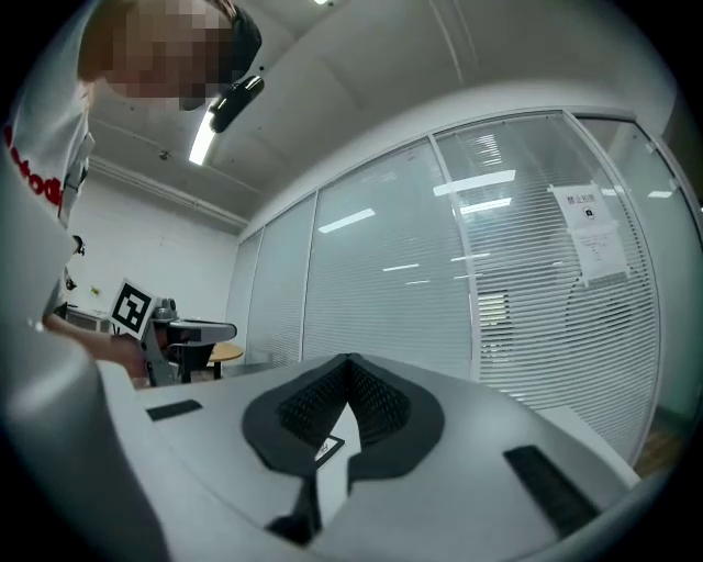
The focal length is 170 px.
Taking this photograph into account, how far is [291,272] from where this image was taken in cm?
146.7

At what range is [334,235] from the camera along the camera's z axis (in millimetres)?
1237

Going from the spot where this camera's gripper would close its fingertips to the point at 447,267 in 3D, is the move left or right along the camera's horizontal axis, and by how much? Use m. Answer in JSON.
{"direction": "right", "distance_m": 0.466}

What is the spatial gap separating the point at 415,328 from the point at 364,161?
1.33 meters

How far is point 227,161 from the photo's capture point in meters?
2.36

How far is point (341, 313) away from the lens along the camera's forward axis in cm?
103.0

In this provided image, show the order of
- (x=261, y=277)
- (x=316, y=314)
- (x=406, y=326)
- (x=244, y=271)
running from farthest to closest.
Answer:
(x=244, y=271) → (x=261, y=277) → (x=316, y=314) → (x=406, y=326)

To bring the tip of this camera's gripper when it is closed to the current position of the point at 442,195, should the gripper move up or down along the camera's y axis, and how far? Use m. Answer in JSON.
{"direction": "up", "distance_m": 0.505}

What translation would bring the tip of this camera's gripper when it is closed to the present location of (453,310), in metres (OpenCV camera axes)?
(0.463, 0.096, 0.557)

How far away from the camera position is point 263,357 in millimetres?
1474

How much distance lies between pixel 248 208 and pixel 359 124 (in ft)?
9.57

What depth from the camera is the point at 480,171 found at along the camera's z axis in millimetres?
683

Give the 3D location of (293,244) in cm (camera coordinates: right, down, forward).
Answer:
(-56.4, -32.2, 156.7)

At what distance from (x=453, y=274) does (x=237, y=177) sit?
4.04 m

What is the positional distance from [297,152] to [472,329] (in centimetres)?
316.9

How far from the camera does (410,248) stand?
0.86 m

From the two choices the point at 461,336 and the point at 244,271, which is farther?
the point at 244,271

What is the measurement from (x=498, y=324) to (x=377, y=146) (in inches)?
60.59

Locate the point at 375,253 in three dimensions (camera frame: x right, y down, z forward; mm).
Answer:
(146, -144, 985)

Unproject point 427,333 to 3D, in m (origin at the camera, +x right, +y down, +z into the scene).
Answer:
(0.357, 0.262, 0.705)

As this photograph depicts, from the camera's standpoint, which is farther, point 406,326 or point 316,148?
point 316,148

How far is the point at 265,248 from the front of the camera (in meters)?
1.99

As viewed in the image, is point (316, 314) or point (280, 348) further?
point (280, 348)

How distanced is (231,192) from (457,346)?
14.454 feet

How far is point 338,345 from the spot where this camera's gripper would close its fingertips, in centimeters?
95.1

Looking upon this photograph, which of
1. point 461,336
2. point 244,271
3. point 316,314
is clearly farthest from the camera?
point 244,271

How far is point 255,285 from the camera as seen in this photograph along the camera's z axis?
1.91 metres
